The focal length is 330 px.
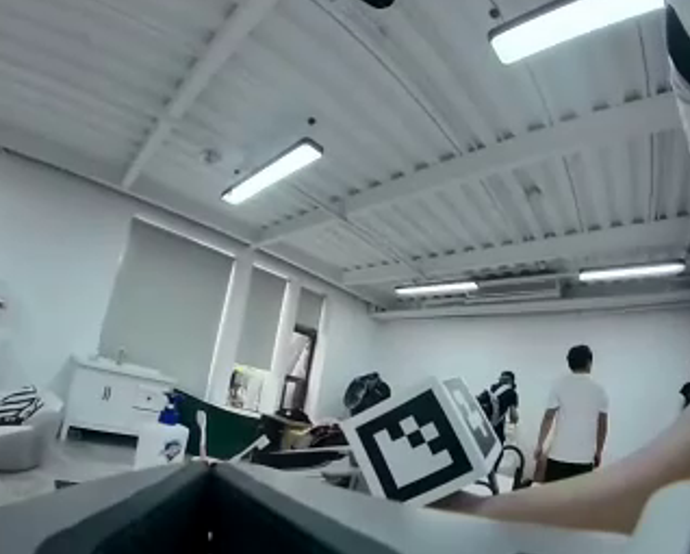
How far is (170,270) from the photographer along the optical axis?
11.294 ft

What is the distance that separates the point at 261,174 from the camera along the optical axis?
8.125 feet

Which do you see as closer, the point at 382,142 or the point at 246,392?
the point at 382,142

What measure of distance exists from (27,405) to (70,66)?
2.577 metres

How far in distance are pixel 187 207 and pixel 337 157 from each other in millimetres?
1844

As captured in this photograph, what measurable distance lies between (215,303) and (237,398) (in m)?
1.358

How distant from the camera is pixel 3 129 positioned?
1.882 metres

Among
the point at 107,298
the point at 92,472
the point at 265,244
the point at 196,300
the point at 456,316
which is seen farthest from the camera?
the point at 456,316

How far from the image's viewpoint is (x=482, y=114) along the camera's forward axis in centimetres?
228.3

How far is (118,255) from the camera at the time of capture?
2.924 meters

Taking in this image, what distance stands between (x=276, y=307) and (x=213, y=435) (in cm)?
218.6

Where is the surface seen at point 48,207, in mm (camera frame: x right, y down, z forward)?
(-2859, -815, 2351)

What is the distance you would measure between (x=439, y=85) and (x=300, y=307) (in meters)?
3.632

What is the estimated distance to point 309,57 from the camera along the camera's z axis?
1886mm

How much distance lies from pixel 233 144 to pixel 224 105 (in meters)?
0.470

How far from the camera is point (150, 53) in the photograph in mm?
1677

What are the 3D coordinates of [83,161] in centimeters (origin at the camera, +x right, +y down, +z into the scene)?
(-252.9, -129.7, 254.0)

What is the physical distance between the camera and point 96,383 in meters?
2.184

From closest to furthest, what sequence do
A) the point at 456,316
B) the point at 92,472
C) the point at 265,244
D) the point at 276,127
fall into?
the point at 92,472
the point at 276,127
the point at 265,244
the point at 456,316

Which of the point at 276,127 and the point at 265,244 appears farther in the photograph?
the point at 265,244

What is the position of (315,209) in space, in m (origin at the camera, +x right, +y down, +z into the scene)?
(-0.300, -0.746, 3.690)

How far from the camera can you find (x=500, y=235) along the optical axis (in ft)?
12.653

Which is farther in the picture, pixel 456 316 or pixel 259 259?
pixel 456 316
